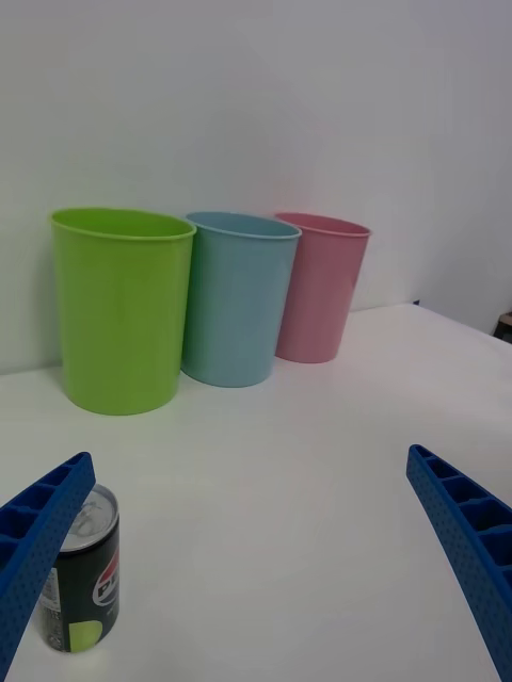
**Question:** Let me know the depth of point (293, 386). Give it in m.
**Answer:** 0.637

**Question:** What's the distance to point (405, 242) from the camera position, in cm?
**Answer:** 97.7

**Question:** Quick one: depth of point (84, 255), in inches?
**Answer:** 16.7

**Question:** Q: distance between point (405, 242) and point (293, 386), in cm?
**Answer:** 54.2

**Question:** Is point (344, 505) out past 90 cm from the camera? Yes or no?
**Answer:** No.

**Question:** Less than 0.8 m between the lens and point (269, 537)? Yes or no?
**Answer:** Yes.

